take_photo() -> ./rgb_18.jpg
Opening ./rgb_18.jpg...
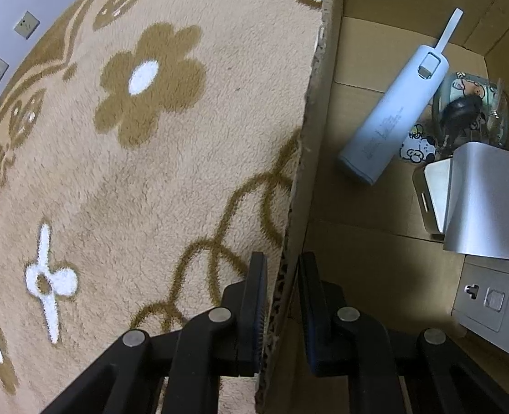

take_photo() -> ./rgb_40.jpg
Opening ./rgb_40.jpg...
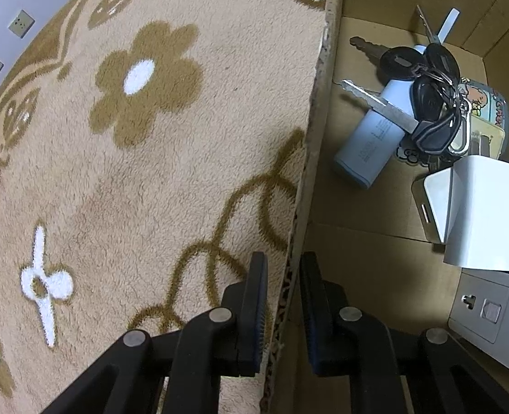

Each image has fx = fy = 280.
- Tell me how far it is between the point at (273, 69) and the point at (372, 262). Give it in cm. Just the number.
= 14.9
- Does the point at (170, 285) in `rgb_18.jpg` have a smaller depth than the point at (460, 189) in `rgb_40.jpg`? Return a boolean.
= false
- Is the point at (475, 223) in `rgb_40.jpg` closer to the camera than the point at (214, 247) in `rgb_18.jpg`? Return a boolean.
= true
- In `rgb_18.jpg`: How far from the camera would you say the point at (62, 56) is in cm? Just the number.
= 25.6
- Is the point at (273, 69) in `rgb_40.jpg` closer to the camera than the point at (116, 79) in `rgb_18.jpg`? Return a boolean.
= true
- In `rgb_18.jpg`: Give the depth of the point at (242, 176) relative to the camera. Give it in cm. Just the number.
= 18.5
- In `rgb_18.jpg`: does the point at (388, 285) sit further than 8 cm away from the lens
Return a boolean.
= true
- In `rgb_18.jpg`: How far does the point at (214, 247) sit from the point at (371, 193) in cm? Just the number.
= 10.8
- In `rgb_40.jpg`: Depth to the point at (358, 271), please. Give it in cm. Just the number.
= 16.6
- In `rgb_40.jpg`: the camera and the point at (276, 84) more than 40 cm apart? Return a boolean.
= false
